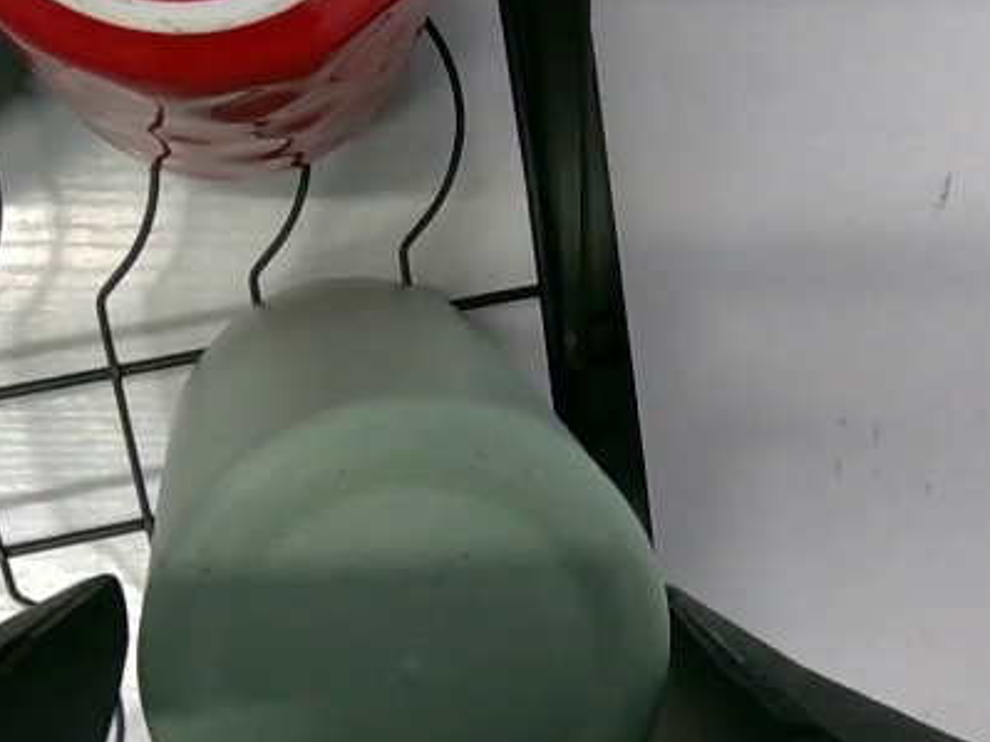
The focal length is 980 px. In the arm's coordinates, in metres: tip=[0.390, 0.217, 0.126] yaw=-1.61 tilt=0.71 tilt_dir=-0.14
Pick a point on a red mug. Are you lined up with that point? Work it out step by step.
Red mug: pixel (227, 31)
Where the gripper would land if it went straight down: (373, 604)
Offset right in the picture ≈ -0.019 m
Offset up in the picture ≈ 0.083 m
Picture right, in the arm's axes = (cos(yaw), sin(yaw)) = (cos(-1.61), sin(-1.61)) = (-0.039, -0.999)
Picture up, in the arm's axes = (-sin(yaw), cos(yaw)) = (0.999, -0.039)
Move = offset right · picture right + offset up · picture up = -0.019 · (-0.039, -0.999) + 0.083 · (0.999, -0.039) = (0.084, 0.016) m
Target = tip + move = (0.390, 0.217) + (0.084, 0.016) = (0.474, 0.233) m
Distance to move = √(0.084² + 0.016²) = 0.086 m
Lined up (within 0.02 m)? 0.086 ≥ 0.02, so no
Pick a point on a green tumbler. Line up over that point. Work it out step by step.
Green tumbler: pixel (408, 631)
Where the gripper would land if it went straight down: (373, 604)
Offset right in the picture ≈ 0.003 m
Offset up in the picture ≈ 0.010 m, ignoring height (the point only appears below the landing spot because of the viewpoint)
Picture right, in the arm's axes = (cos(yaw), sin(yaw)) = (cos(-1.61), sin(-1.61)) = (-0.039, -0.999)
Picture up, in the arm's axes = (-sin(yaw), cos(yaw)) = (0.999, -0.039)
Move = offset right · picture right + offset up · picture up = 0.003 · (-0.039, -0.999) + 0.010 · (0.999, -0.039) = (0.010, -0.003) m
Target = tip + move = (0.390, 0.217) + (0.010, -0.003) = (0.400, 0.214) m
Distance to move = √(0.010² + (-0.003)²) = 0.010 m
Lined up before the move (within 0.02 m)? 0.010 < 0.02, so yes
